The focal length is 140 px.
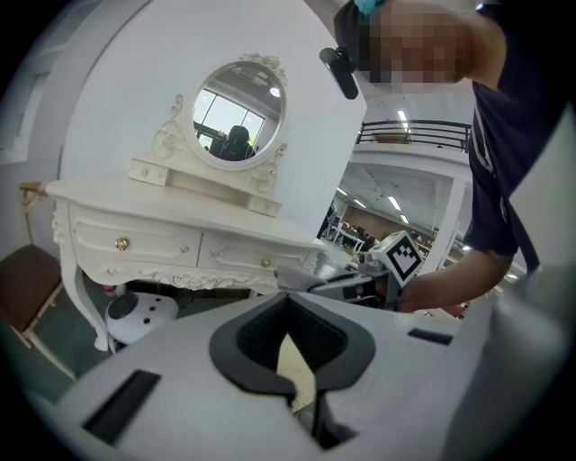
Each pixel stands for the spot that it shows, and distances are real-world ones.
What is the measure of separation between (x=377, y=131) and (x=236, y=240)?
4105 millimetres

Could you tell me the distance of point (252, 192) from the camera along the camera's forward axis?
23.92 inches

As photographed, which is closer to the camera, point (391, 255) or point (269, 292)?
point (391, 255)

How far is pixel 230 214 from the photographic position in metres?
0.44

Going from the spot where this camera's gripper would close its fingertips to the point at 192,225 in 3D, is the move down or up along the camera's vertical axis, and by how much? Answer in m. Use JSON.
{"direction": "up", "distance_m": 0.057}

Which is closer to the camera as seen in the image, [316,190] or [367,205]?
[316,190]

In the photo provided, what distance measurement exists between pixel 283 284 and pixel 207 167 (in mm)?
626

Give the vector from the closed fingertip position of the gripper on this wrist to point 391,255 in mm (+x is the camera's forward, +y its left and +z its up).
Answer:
(58, -142, 12)

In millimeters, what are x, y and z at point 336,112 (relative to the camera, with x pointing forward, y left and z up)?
(781, -349, 839)

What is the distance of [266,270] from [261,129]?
0.71 metres

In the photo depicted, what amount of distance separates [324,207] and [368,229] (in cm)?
531.5

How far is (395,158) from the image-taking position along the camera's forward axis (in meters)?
2.12

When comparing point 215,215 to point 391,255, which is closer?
point 391,255

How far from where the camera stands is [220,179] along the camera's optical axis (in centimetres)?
54.3

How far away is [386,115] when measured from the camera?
10.472 feet

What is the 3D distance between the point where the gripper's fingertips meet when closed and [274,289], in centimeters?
42.7

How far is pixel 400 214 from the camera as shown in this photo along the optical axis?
174.12 inches

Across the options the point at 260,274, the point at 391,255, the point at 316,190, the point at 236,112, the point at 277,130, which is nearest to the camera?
the point at 391,255

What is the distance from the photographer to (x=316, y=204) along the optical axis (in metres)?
1.02

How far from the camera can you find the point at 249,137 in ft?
2.04

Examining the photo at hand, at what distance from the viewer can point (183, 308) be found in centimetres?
67.7

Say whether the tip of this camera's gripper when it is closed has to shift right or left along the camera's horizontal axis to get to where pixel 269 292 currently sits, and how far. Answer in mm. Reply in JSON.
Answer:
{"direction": "left", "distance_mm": 80}

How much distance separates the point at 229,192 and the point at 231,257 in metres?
0.34

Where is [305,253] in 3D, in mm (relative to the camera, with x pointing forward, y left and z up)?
(526, -68, -104)

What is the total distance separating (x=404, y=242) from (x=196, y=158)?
2.506ft

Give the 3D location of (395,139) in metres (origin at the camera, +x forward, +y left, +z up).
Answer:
(2.271, -2.434, 2.003)

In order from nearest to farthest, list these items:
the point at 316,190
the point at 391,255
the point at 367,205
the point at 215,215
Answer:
the point at 391,255
the point at 215,215
the point at 316,190
the point at 367,205
